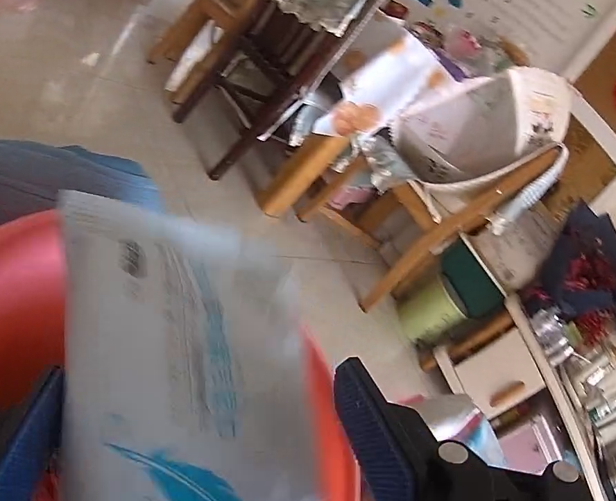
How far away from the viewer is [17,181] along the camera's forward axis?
209 mm

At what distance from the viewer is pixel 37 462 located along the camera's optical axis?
7.2cm

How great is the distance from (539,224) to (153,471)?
1.76m

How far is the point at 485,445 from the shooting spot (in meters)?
0.48

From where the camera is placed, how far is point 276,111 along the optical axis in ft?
4.08

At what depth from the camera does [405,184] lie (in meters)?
1.42

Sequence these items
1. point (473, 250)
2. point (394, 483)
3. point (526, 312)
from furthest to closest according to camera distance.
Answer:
point (473, 250) → point (526, 312) → point (394, 483)

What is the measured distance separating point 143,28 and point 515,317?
2.27 meters

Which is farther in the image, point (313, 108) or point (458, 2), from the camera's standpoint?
point (458, 2)

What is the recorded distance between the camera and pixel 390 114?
125.9 centimetres

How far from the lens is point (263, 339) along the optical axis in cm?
11.8

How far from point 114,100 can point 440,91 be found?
3.567 ft

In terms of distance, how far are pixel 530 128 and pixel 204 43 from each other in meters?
1.33

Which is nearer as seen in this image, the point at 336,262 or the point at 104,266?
the point at 104,266

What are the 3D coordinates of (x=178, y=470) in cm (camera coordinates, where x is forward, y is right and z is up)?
(8.5, -2.7, -5.1)

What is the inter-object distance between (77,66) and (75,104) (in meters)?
0.29

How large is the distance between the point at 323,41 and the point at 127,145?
0.66m

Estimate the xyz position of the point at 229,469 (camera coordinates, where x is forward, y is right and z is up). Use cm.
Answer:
(9.1, -1.7, -5.3)

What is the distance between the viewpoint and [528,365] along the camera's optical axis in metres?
1.34

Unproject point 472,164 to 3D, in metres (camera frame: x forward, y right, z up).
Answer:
(1.337, 0.565, 0.282)

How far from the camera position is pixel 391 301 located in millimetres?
1779

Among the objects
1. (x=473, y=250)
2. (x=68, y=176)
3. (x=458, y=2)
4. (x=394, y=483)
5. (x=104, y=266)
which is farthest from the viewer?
(x=458, y=2)
